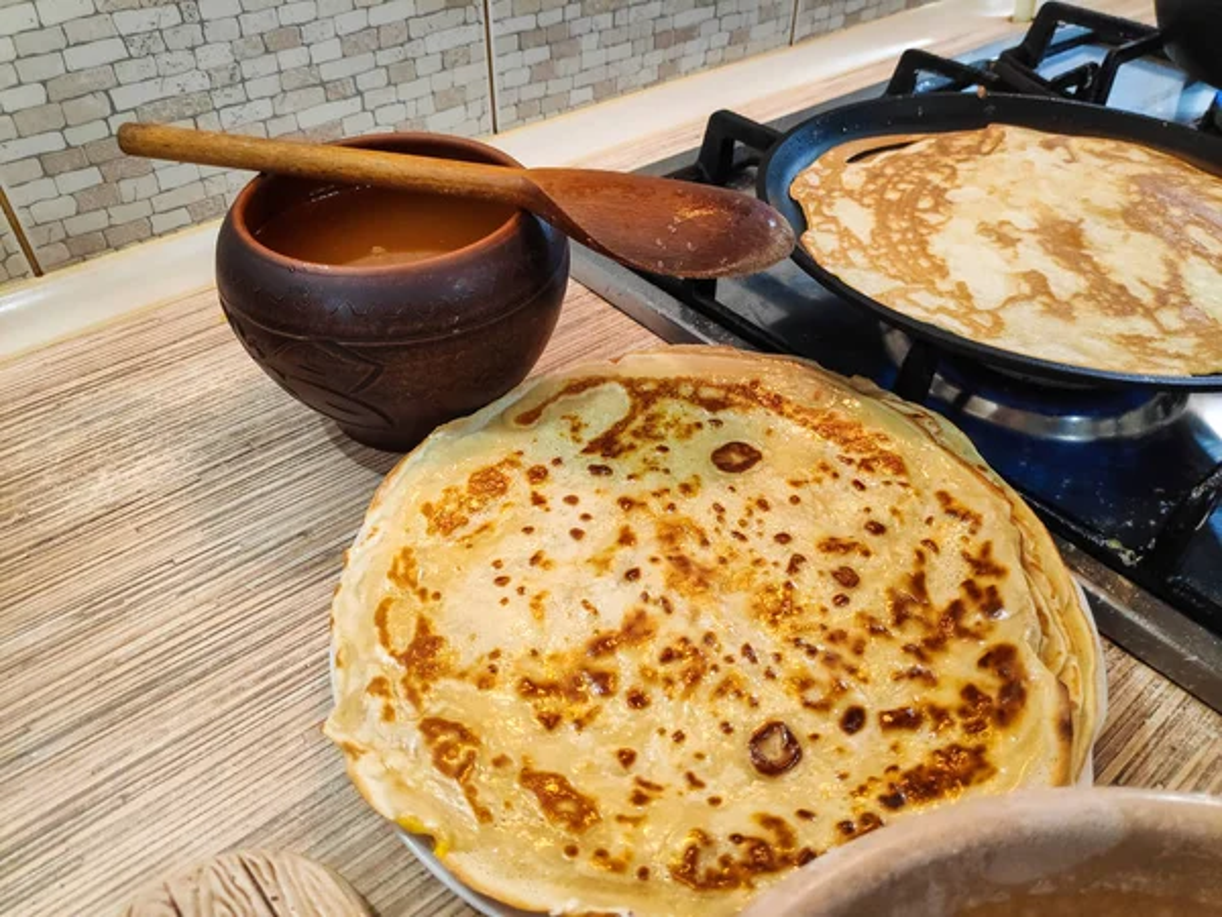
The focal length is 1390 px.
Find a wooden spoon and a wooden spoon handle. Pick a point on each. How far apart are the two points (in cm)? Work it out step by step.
Wooden spoon: pixel (546, 192), depth: about 52.3 cm
Wooden spoon handle: pixel (330, 164), depth: about 51.7 cm
Difference across the image: about 8.1 cm
Depth difference = 52.3 - 51.7 = 0.6 cm
Straight-line distance = sqrt(difference across the image^2 + depth difference^2) = sqrt(8.1^2 + 0.6^2) = 8.1 cm
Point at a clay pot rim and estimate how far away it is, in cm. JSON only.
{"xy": [385, 270], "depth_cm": 49.8}
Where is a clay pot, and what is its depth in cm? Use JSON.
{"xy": [392, 310], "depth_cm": 49.9}
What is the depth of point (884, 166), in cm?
72.4
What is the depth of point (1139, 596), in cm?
51.4
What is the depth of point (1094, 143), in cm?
74.5
